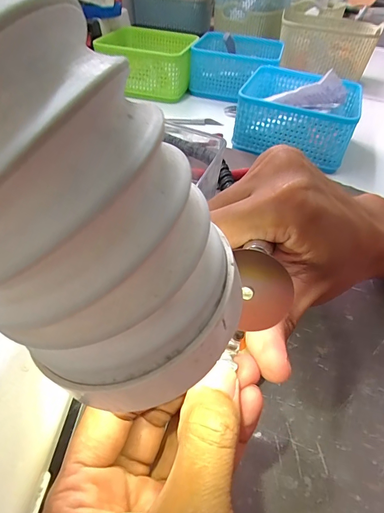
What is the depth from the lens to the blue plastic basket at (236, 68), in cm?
54.7
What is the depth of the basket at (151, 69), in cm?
53.4
